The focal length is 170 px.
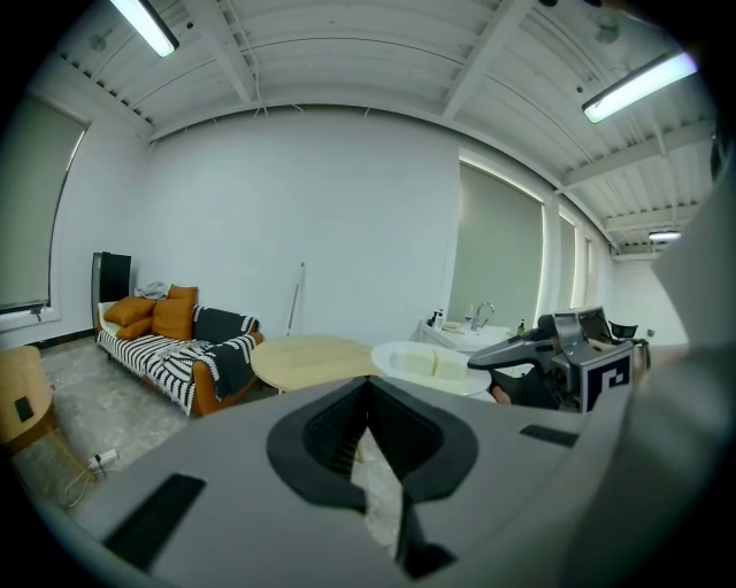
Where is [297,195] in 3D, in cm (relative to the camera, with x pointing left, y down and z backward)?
(57.3, -78.5, -123.4)

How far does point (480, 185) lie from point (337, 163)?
138.0cm

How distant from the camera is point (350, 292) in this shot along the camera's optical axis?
1.315 metres

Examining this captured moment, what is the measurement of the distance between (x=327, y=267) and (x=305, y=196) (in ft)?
1.986

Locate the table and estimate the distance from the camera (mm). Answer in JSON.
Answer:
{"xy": [312, 360], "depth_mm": 657}

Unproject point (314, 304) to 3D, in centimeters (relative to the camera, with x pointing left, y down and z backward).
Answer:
(41.6, 9.3, -130.1)

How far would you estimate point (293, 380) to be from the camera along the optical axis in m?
0.483

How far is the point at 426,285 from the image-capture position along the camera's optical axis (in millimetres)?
1354

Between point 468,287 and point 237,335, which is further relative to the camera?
point 468,287

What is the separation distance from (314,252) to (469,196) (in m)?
1.502

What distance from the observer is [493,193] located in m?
1.412

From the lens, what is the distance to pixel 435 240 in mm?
1337

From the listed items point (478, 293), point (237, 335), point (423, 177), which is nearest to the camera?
point (237, 335)

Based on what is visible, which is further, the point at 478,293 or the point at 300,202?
the point at 478,293

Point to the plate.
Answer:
(431, 366)

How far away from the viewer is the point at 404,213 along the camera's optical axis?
1.304 m

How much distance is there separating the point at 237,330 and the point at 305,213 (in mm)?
1073

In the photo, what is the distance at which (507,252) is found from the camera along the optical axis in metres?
1.448

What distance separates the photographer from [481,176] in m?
1.392
